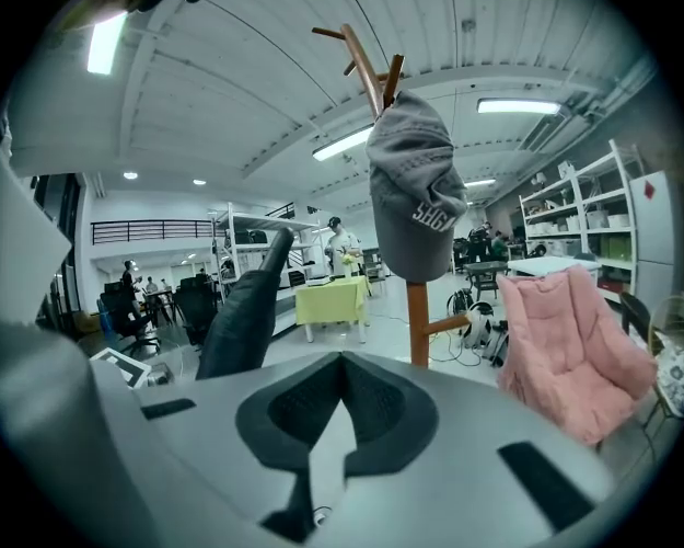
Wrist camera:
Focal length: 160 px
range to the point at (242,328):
5.6 inches
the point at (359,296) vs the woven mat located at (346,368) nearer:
woven mat not found
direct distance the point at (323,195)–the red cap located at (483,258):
no red cap in view
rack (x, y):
(415,310)
